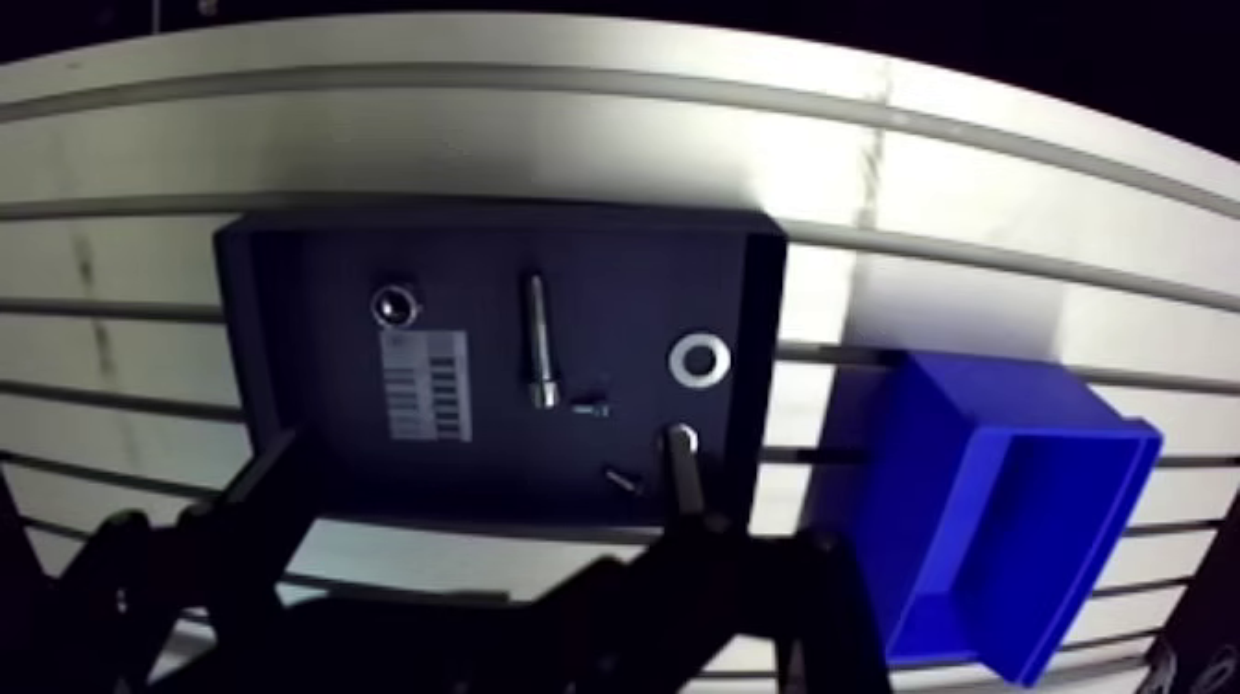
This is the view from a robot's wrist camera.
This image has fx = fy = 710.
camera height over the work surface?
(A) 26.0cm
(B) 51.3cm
(A) 26.0cm

